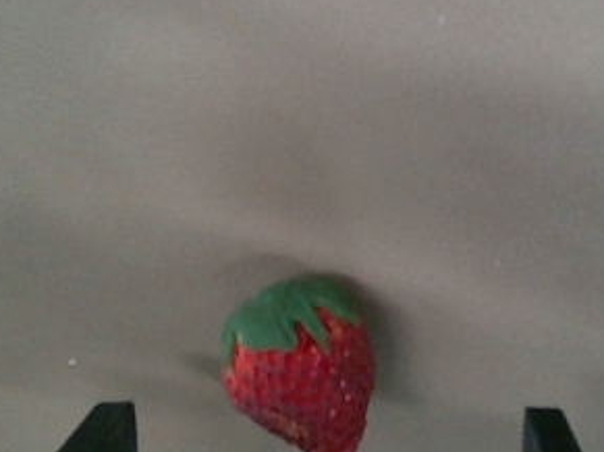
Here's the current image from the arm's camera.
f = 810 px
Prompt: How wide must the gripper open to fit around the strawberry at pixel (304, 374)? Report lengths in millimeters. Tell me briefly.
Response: The width of the strawberry at pixel (304, 374) is 31 mm.

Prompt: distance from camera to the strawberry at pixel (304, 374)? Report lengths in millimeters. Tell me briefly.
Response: The range from the camera to the strawberry at pixel (304, 374) is 158 mm.

